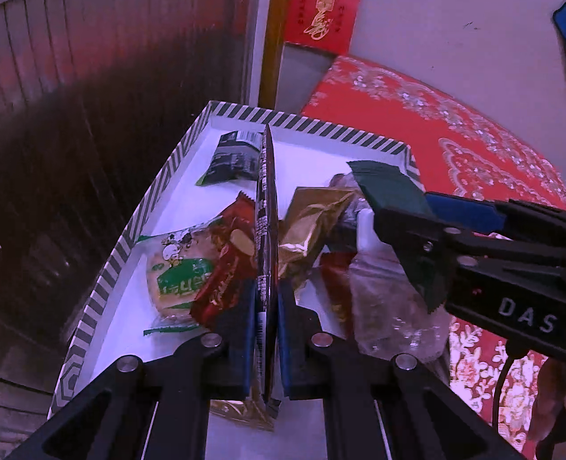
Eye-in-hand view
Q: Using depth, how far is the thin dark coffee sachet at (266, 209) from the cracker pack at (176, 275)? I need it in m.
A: 0.064
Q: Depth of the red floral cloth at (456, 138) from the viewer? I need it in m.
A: 0.419
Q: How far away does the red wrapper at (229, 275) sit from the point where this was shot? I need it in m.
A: 0.137
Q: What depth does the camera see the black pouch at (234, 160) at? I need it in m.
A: 0.223
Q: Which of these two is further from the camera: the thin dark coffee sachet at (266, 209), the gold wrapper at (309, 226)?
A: gold wrapper
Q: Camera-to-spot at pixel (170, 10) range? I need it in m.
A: 0.272
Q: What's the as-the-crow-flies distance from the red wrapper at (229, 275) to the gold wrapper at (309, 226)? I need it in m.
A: 0.063
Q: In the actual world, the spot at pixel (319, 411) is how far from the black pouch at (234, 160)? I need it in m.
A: 0.200
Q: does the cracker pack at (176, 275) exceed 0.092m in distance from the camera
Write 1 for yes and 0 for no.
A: 1
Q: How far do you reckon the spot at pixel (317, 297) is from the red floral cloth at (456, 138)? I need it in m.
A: 0.437
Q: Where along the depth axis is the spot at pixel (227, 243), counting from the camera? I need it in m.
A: 0.154
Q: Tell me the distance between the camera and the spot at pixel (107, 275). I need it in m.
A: 0.139
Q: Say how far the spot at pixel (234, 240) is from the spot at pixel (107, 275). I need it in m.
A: 0.082
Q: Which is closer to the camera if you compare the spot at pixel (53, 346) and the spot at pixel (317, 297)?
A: spot at pixel (317, 297)
